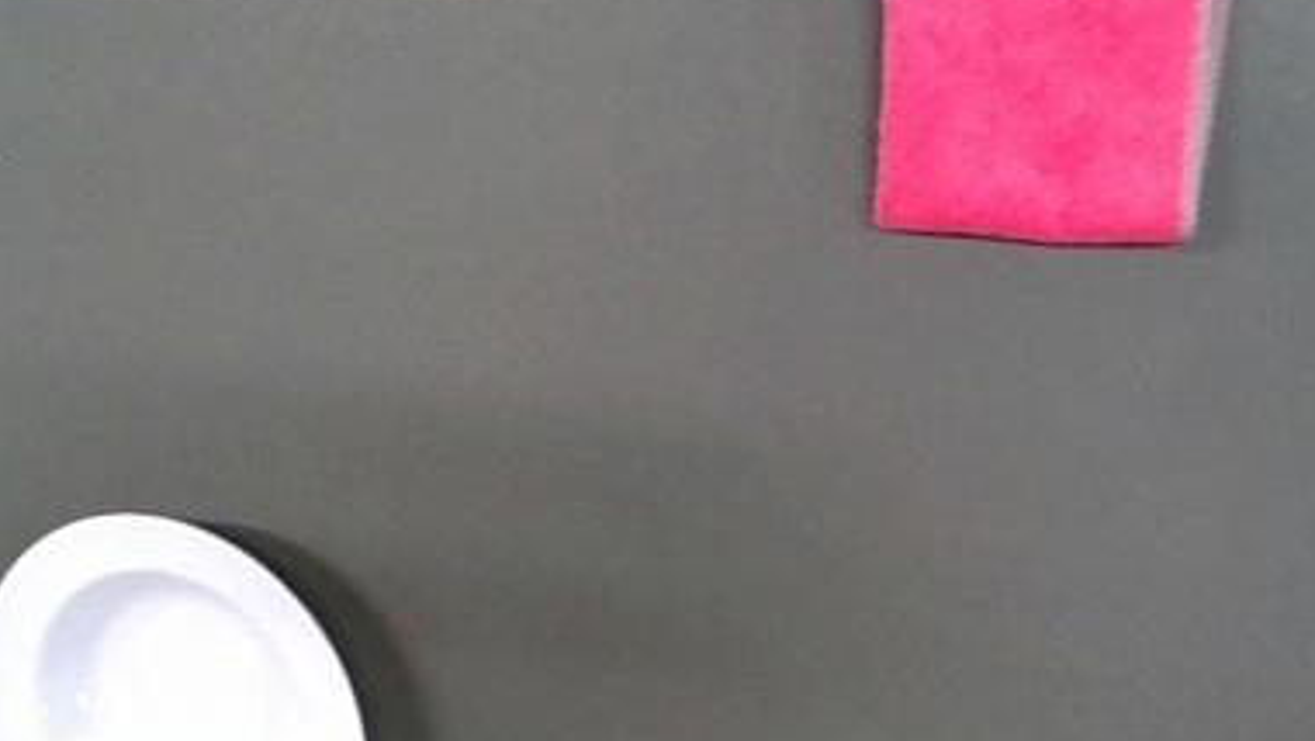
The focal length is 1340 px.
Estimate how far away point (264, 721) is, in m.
0.677
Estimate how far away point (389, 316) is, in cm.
61.5
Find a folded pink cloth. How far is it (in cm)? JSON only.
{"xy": [1057, 70], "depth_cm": 50.0}
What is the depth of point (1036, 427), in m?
0.549
